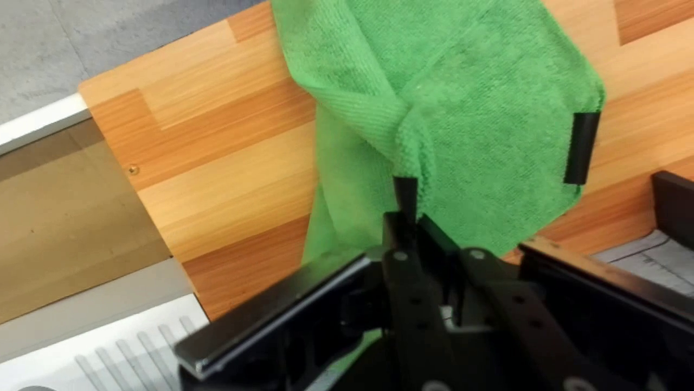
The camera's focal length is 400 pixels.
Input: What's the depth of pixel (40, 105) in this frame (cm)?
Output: I'd estimate 80.5 cm.
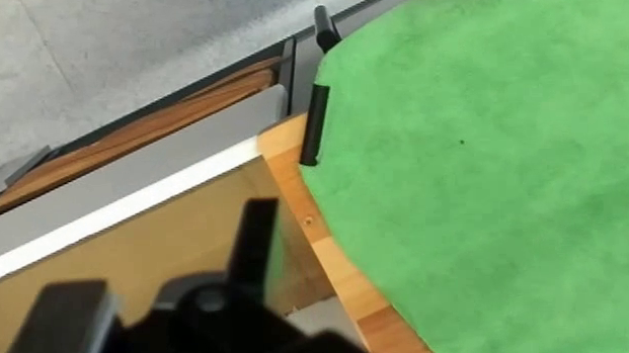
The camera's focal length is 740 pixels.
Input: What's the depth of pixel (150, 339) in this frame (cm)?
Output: I'd estimate 11.5 cm.
